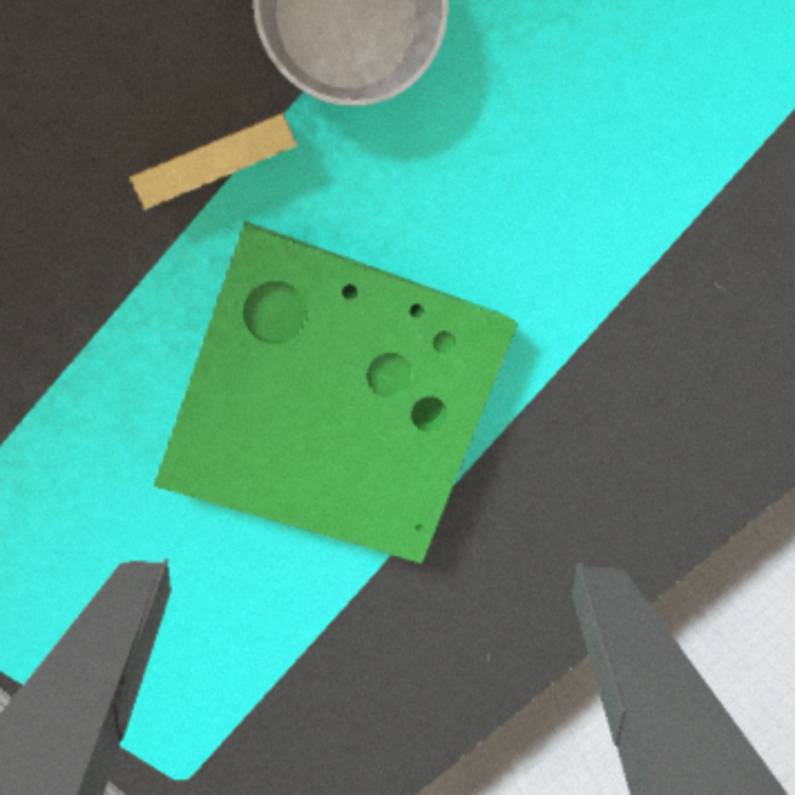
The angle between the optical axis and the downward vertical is 19°.
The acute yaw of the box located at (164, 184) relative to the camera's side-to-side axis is 22°.
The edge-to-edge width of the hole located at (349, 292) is 0.4 in.
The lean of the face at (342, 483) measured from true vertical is 90°.
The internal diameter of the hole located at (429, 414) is 0.9 in.
